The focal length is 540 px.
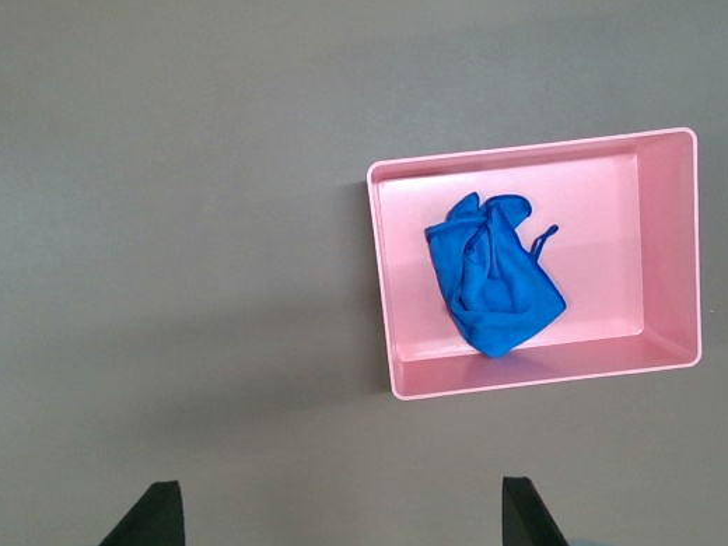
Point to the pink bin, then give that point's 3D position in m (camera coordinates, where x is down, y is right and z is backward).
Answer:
(662, 248), at (-0.027, 0.330, -0.588)

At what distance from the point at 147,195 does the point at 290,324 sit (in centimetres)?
22.0

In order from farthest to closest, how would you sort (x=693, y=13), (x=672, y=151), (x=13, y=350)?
(x=13, y=350) > (x=693, y=13) > (x=672, y=151)

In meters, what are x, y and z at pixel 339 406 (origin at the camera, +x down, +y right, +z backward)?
(0.163, -0.030, -0.657)

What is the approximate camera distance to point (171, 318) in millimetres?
647

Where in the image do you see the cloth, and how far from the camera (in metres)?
(490, 280), 0.612 metres

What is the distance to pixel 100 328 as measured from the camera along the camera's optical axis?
650mm

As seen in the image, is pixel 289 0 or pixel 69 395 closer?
pixel 289 0

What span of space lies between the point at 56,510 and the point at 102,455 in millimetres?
99

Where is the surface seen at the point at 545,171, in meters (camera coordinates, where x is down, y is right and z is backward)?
(-0.116, 0.207, -0.617)

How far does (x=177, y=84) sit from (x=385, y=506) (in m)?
0.559

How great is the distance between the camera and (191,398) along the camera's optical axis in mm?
659

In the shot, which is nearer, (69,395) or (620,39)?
(620,39)

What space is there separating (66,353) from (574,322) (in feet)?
2.008

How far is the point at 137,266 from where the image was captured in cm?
63.9

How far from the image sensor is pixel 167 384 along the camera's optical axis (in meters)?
0.657

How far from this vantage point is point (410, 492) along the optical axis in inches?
26.37

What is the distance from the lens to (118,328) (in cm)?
65.0

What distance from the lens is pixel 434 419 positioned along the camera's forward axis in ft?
2.155
